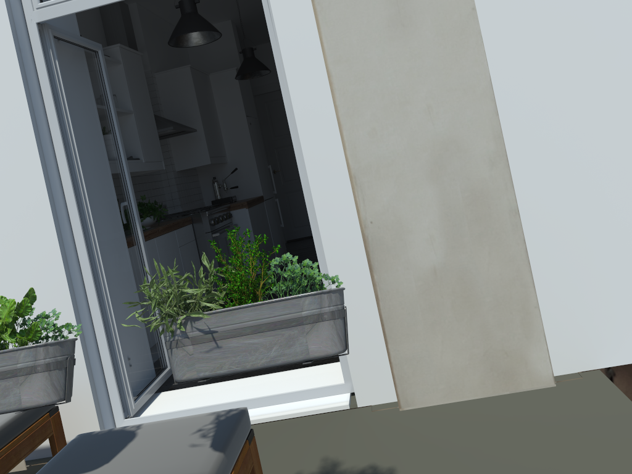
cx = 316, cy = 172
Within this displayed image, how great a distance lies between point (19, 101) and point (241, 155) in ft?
12.3

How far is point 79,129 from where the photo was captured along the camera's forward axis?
34.2ft

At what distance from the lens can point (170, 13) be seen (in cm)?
610

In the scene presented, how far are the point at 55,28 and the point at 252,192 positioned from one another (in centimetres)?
364

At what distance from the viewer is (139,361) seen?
8.46m

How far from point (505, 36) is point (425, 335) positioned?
1.29 meters

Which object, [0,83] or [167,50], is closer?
[0,83]

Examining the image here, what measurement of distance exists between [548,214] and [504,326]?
19.7 inches

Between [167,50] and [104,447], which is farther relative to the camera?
[167,50]

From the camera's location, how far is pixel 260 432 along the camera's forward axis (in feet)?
7.75

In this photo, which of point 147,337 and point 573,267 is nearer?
point 573,267

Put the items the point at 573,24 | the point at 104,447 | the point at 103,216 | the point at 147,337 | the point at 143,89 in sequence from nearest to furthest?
the point at 104,447, the point at 573,24, the point at 143,89, the point at 147,337, the point at 103,216

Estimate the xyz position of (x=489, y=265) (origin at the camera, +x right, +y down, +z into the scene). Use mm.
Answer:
(709, 379, 2218)

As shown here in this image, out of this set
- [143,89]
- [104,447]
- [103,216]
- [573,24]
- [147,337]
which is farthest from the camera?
[103,216]

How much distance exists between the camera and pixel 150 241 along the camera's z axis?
3895 millimetres

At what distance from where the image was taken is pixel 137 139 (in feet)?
14.4

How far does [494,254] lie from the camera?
2.21 m

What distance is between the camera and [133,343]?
865 cm

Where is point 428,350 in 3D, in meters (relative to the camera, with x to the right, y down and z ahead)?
(0.47, 0.74, 2.26)

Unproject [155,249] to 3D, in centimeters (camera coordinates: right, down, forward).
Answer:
(-117, 56, 395)

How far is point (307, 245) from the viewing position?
7738mm

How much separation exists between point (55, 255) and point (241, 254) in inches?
59.1

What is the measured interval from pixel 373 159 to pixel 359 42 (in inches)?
19.1
